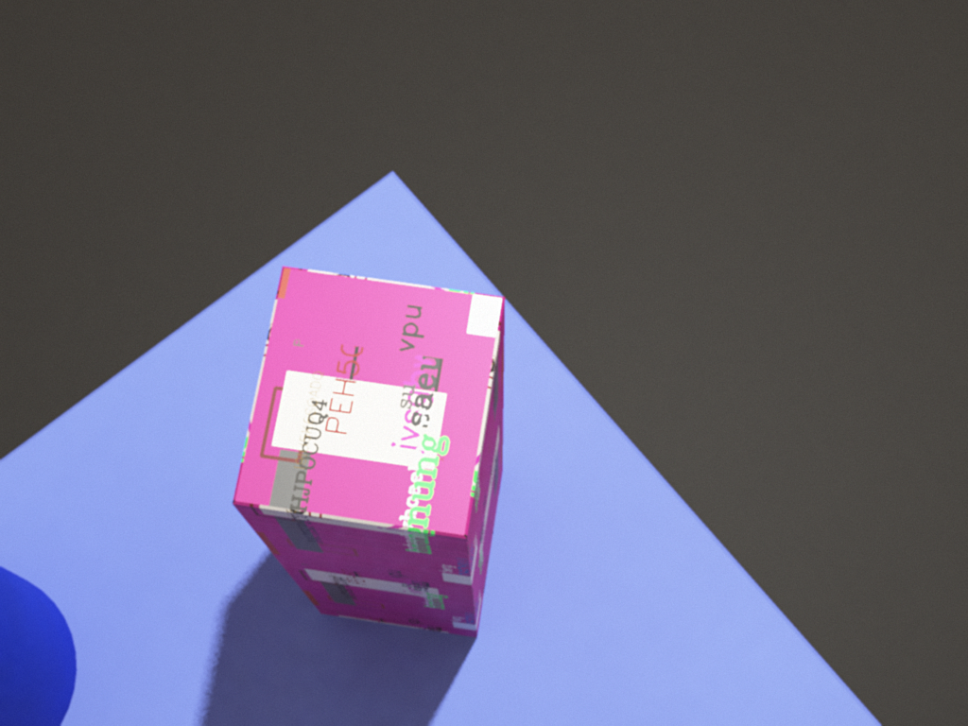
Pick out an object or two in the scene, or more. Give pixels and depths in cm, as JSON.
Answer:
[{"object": "box", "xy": [379, 447], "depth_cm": 41.5}]

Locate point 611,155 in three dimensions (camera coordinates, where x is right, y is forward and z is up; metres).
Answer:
(0.130, 1.474, 0.213)

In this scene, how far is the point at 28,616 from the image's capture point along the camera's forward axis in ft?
1.834

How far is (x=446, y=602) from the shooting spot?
0.531m

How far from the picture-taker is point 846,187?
146.1cm

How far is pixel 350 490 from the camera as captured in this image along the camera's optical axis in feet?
1.350

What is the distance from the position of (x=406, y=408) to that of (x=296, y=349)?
0.038m

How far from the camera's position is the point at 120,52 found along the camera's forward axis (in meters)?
1.517

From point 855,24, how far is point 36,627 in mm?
1202

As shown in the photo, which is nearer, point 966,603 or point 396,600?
point 396,600

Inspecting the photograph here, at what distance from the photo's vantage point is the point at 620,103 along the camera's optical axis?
1493mm

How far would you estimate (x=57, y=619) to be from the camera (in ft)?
1.978

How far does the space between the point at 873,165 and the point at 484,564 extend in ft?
3.334

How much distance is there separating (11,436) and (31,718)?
868mm

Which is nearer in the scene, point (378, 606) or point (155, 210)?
point (378, 606)

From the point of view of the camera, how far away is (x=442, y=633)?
615 millimetres

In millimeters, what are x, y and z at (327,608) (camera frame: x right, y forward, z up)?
(-65, 597, -102)

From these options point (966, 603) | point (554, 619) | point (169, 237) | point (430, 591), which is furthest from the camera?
point (169, 237)
